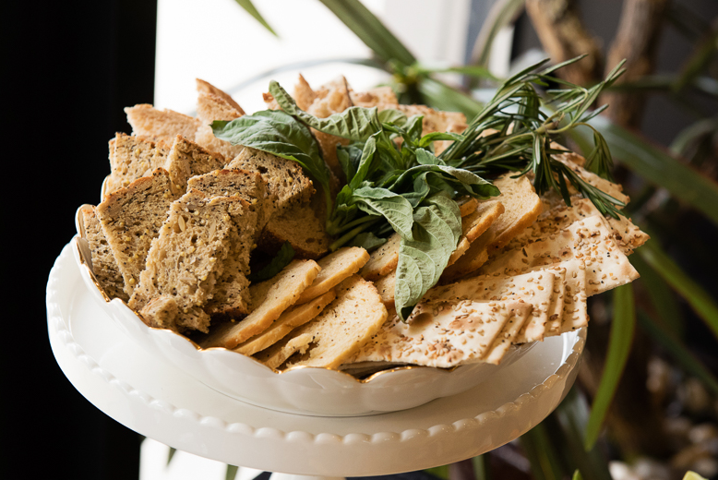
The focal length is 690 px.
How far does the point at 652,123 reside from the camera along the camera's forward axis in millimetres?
1796

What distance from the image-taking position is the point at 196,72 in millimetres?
1486

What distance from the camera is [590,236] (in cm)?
50

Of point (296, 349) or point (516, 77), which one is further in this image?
point (516, 77)

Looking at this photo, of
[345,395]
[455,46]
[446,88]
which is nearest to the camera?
[345,395]

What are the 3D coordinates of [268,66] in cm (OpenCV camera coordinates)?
(-22, -42, 167)

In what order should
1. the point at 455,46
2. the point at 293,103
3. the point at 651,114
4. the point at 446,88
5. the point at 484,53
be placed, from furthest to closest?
the point at 455,46 → the point at 651,114 → the point at 484,53 → the point at 446,88 → the point at 293,103

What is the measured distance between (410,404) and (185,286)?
16 cm

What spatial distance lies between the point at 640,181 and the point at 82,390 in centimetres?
166

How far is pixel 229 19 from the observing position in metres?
1.55

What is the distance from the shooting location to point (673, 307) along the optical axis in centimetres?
121

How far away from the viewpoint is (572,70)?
144 cm

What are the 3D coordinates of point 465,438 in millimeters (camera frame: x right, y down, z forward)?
(68, 127, 438)

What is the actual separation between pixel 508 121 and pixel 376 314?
0.24 m

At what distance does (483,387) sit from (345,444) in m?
0.13

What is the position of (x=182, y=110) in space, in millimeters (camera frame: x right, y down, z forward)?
(-341, -250, 1338)

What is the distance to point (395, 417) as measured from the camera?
1.49 feet

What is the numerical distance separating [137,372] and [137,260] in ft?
0.26

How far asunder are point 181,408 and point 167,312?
0.06m

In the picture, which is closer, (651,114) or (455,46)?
(651,114)

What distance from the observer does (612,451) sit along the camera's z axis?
5.25ft

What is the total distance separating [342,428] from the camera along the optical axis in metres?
0.44

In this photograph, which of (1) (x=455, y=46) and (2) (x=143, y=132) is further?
(1) (x=455, y=46)
